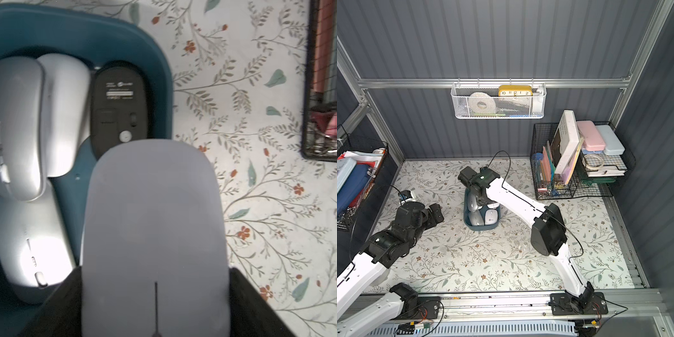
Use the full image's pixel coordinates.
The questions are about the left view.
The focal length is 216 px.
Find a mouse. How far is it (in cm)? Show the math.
Pixel: (155, 221)
Endpoints: (82, 245), (226, 245)
Size in pixels = 226 - 82 = 144 px
Real size ≈ 5.4 cm
Distance from the camera = focal length × real size / size in pixels = 216 × 5.4 / 144 = 8.1 cm
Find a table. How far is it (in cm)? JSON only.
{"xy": [326, 240], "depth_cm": 28.2}
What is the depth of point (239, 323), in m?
0.077
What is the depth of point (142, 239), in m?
0.081
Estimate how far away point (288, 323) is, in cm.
27.0
